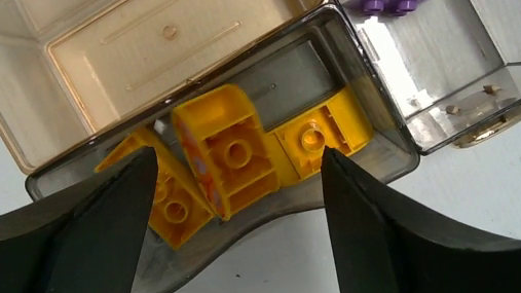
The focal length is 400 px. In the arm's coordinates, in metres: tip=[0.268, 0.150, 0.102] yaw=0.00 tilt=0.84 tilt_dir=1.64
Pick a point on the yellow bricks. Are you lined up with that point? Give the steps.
Yellow bricks: at (234, 153)
Where the gripper would land if lowered straight down: (249, 141)
Error right in the picture ~ -0.008 m
Error up in the picture ~ -0.006 m
Picture right, in the arm's axes = (cos(yaw), sin(yaw)) = (cos(0.00), sin(0.00)) = (1.000, 0.000)
Picture up, in the arm's axes = (-sin(yaw), cos(yaw)) = (0.000, 1.000)
Move = error right * picture right + error up * picture up = -0.008 * (1.000, 0.000) + (-0.006) * (0.000, 1.000) = (-0.008, -0.006) m
Goal = tip + move = (0.268, 0.150) + (-0.008, -0.006) = (0.260, 0.144) m
Length of the move = sqrt((-0.008)**2 + (-0.006)**2) = 0.010 m
Lined up (within 0.02 m)? 0.010 < 0.02, so yes
